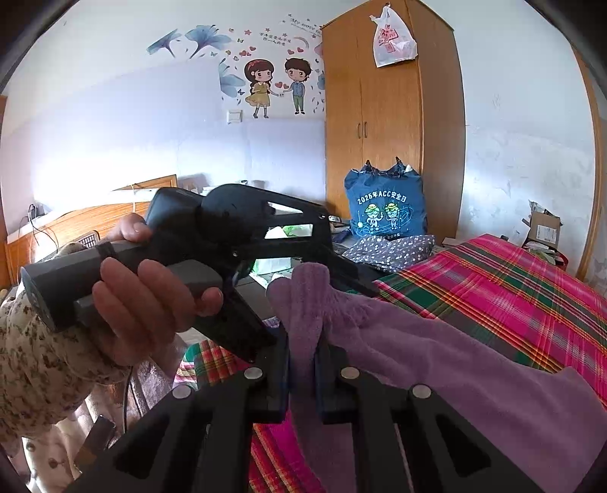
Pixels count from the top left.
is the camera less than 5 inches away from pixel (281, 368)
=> yes
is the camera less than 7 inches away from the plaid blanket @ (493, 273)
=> no
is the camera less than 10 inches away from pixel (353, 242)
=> no
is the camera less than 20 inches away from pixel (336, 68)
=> no
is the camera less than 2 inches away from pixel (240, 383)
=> no
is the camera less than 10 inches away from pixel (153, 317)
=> yes
